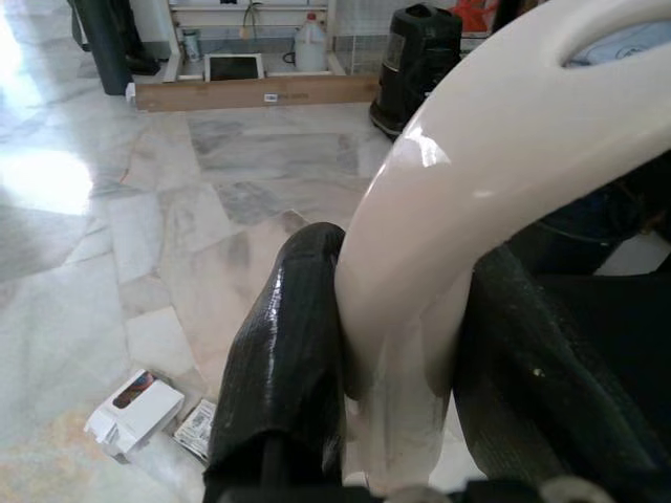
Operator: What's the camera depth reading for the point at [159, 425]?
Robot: roughly 75.0 centimeters
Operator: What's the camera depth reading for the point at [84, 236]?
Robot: roughly 111.4 centimeters
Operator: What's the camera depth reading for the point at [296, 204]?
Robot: roughly 124.1 centimeters
